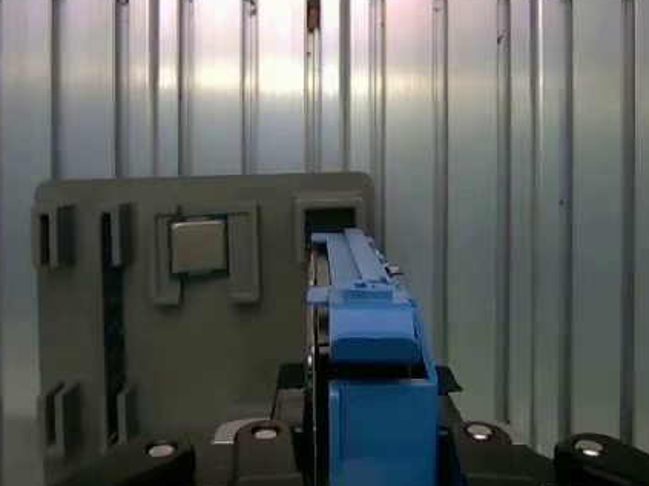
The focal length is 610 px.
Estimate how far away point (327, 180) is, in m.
0.374
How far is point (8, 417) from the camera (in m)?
0.379
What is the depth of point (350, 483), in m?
0.117
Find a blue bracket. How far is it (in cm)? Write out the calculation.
Pixel: (381, 411)
Opposite edges: (333, 380), (433, 369)
Size in pixels = √((433 − 333)² + (380 − 369)²) = 101 px
Actual size ≈ 2.1 cm
Depth = focal length × actual size ÷ size in pixels = 610 × 2.1 ÷ 101 = 12.7 cm
